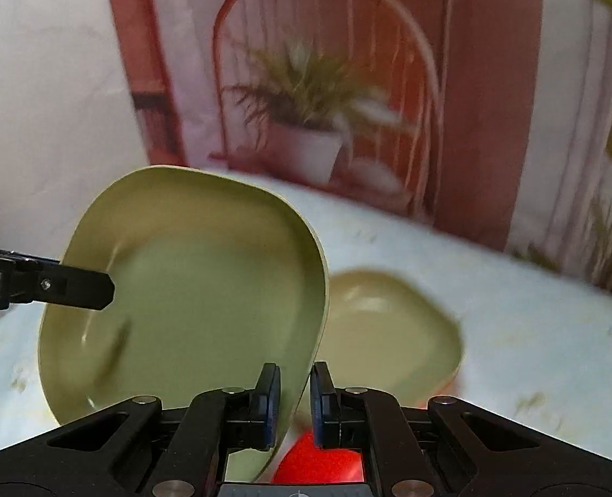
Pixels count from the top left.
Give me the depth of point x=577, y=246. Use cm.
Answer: 43.9 centimetres
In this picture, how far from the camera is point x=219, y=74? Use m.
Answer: 0.677 metres
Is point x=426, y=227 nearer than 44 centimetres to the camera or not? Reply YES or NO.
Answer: NO
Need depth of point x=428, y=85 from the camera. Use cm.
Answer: 46.3 centimetres
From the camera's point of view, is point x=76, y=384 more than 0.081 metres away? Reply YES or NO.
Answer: YES
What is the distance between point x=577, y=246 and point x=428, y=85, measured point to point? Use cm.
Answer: 27.8 centimetres
